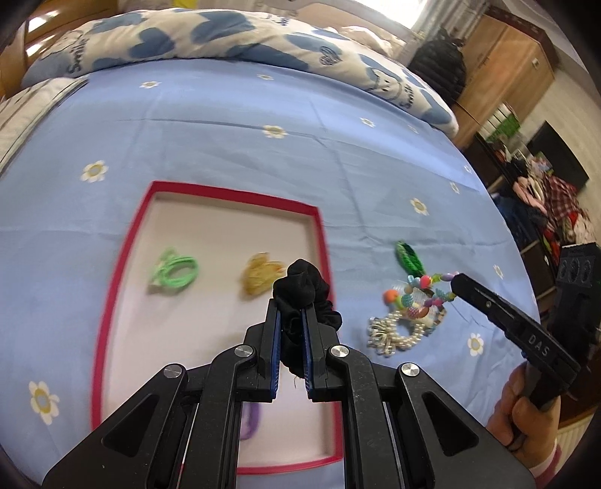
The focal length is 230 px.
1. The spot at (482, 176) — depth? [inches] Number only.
56.5
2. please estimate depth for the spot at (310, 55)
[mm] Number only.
576
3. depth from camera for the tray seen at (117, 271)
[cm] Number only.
16.9
